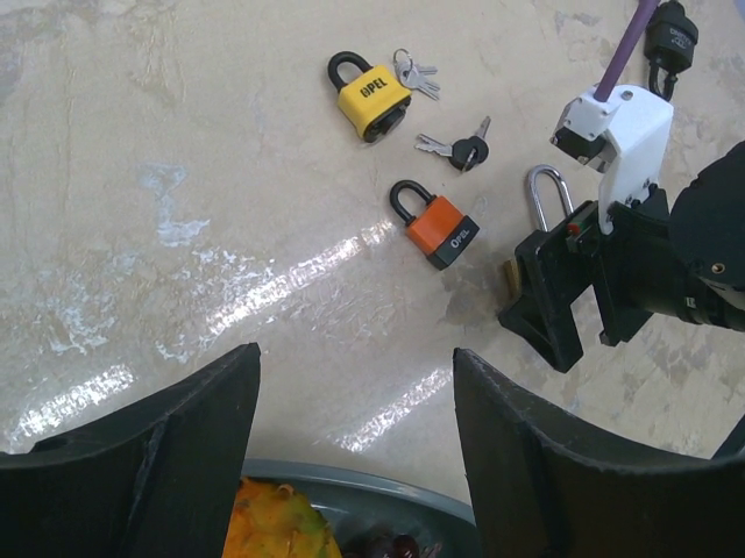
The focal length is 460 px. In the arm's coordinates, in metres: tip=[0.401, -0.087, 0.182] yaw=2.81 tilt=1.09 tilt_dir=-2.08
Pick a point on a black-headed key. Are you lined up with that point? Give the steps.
Black-headed key: at (466, 149)
Where the gripper would land, going straight down: (282, 371)
Offset right in the picture ≈ 0.139 m
Offset up in the picture ≈ 0.180 m
Picture right, in the arm's axes = (cos(yaw), sin(yaw)) = (cos(2.81), sin(2.81)) = (-0.946, 0.326)
Picture up, in the arm's axes = (-sin(yaw), cos(yaw)) = (-0.326, -0.946)
Move = offset right · picture right + offset up · picture up = 0.139 · (-0.946, 0.326) + 0.180 · (-0.326, -0.946) = (-0.190, -0.125) m
New position = tip + move = (0.401, -0.087) + (-0.190, -0.125) = (0.211, -0.212) m
Length of the move = √((-0.190)² + (-0.125)²) = 0.227 m
Lined up (within 0.02 m)? 0.227 ≥ 0.02, so no
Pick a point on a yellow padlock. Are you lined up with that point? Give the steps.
Yellow padlock: at (370, 93)
Where the gripper would land, going straight down: (282, 371)
Offset right in the picture ≈ 0.051 m
Offset up in the picture ≈ 0.202 m
Picture right, in the arm's axes = (cos(yaw), sin(yaw)) = (cos(2.81), sin(2.81)) = (-0.946, 0.326)
Picture up, in the arm's axes = (-sin(yaw), cos(yaw)) = (-0.326, -0.946)
Move = offset right · picture right + offset up · picture up = 0.051 · (-0.946, 0.326) + 0.202 · (-0.326, -0.946) = (-0.114, -0.174) m
New position = tip + move = (0.401, -0.087) + (-0.114, -0.174) = (0.287, -0.261) m
Length of the move = √((-0.114)² + (-0.174)²) = 0.208 m
Lined up (within 0.02 m)? 0.208 ≥ 0.02, so no
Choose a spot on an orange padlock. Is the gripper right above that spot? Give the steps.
Orange padlock: at (437, 227)
Where the gripper would land, going straight down: (282, 371)
Offset right in the picture ≈ 0.107 m
Offset up in the picture ≈ 0.107 m
Picture right, in the arm's axes = (cos(yaw), sin(yaw)) = (cos(2.81), sin(2.81)) = (-0.946, 0.326)
Picture up, in the arm's axes = (-sin(yaw), cos(yaw)) = (-0.326, -0.946)
Move = offset right · picture right + offset up · picture up = 0.107 · (-0.946, 0.326) + 0.107 · (-0.326, -0.946) = (-0.136, -0.066) m
New position = tip + move = (0.401, -0.087) + (-0.136, -0.066) = (0.265, -0.153) m
Length of the move = √((-0.136)² + (-0.066)²) = 0.151 m
Lined up (within 0.02 m)? 0.151 ≥ 0.02, so no
